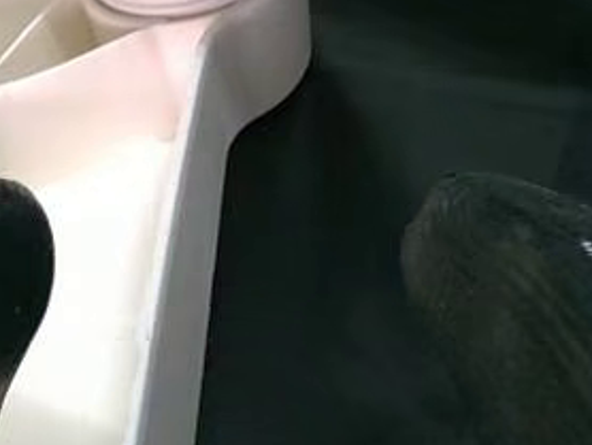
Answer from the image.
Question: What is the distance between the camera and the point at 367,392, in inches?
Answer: 7.7 in

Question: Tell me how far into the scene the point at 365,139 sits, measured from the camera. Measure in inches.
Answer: 9.5 in

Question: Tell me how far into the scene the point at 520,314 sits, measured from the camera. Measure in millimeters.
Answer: 79 mm

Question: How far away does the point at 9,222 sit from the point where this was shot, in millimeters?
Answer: 88 mm

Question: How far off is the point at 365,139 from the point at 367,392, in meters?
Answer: 0.075 m

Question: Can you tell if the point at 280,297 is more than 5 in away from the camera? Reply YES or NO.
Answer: YES

